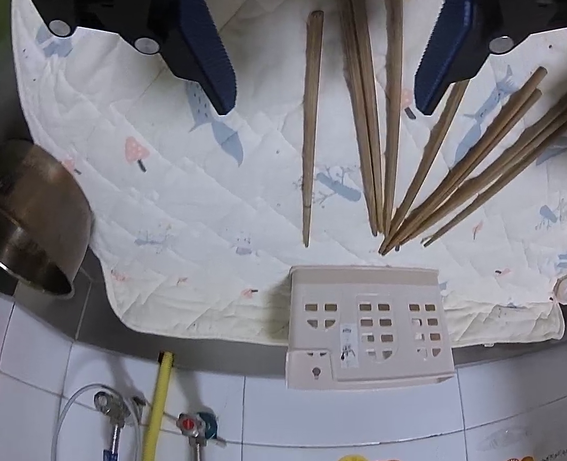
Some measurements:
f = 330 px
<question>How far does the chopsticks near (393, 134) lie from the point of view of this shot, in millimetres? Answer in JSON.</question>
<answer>{"estimate_mm": 224}</answer>
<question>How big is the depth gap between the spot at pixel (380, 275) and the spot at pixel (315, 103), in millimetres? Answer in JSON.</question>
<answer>{"estimate_mm": 174}</answer>
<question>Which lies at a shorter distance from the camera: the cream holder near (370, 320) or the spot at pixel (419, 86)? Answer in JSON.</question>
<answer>{"estimate": "spot at pixel (419, 86)"}</answer>
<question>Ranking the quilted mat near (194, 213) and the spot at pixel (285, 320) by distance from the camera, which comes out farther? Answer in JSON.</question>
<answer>{"estimate": "spot at pixel (285, 320)"}</answer>
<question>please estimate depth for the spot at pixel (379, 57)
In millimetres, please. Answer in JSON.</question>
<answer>{"estimate_mm": 179}</answer>
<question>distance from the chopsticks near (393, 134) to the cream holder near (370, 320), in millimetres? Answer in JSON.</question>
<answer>{"estimate_mm": 218}</answer>
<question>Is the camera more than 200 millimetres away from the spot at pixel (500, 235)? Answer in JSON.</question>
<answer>{"estimate": true}</answer>
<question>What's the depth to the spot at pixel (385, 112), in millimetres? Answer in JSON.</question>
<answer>{"estimate_mm": 214}</answer>
